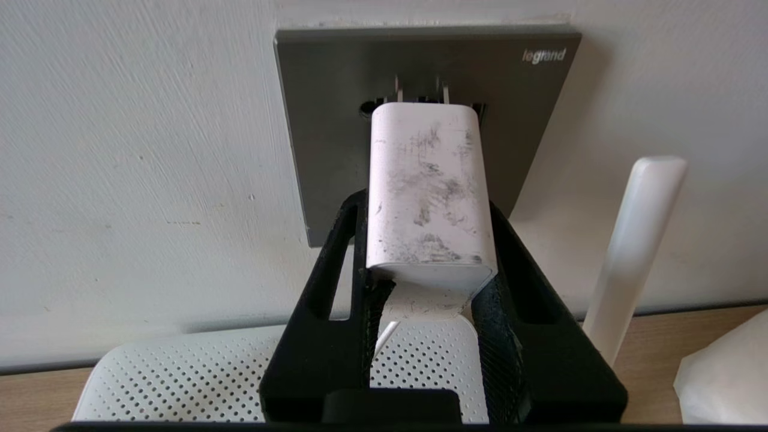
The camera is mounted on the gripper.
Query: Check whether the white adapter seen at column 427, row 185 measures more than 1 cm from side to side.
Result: yes
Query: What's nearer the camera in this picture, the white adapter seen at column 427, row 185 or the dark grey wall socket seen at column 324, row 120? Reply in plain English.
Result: Between the white adapter seen at column 427, row 185 and the dark grey wall socket seen at column 324, row 120, the one more in the foreground is the white adapter.
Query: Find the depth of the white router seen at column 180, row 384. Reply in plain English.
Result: The distance from the camera to the white router seen at column 180, row 384 is 20 cm.
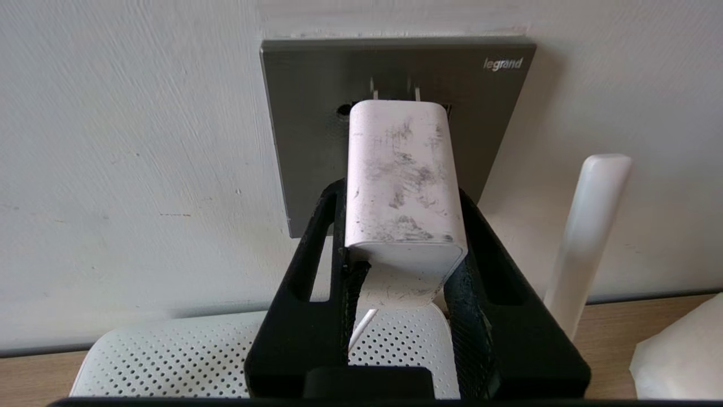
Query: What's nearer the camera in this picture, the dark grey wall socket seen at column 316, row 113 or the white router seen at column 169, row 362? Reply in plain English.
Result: Between the dark grey wall socket seen at column 316, row 113 and the white router seen at column 169, row 362, the one more in the foreground is the dark grey wall socket.
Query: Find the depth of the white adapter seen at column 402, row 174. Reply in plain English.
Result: The distance from the camera to the white adapter seen at column 402, row 174 is 10 cm.
